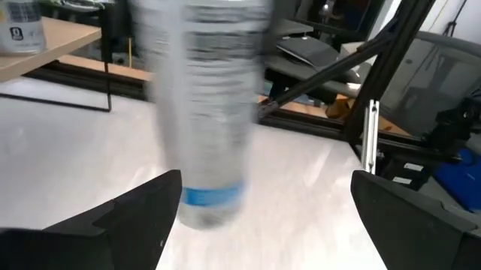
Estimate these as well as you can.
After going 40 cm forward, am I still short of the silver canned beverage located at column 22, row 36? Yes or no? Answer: no
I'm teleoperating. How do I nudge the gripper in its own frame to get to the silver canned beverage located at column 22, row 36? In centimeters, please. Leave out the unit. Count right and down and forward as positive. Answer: -22.9, -6.8, 16.2
